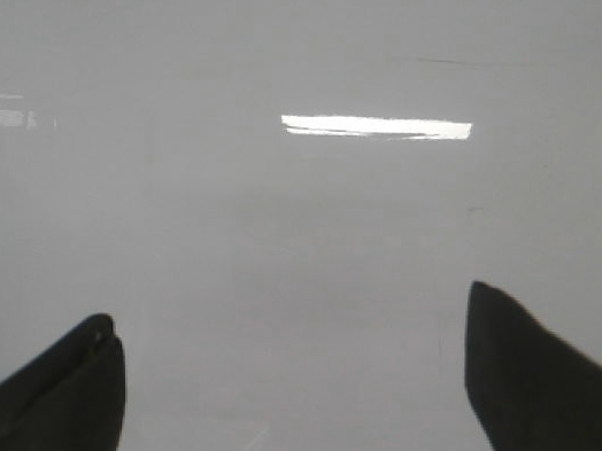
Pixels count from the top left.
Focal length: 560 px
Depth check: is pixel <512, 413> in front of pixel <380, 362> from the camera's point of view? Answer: yep
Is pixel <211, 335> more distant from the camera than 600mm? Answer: nope
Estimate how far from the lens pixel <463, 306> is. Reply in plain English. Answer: Estimated at 399mm.
